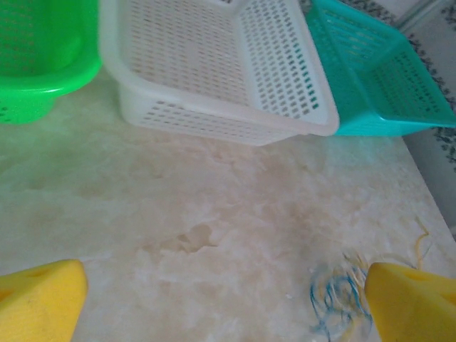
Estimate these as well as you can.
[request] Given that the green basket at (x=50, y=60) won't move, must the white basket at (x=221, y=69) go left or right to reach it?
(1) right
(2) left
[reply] (2) left
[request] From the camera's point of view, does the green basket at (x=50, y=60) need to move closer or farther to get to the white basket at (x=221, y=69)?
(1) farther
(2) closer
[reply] (1) farther
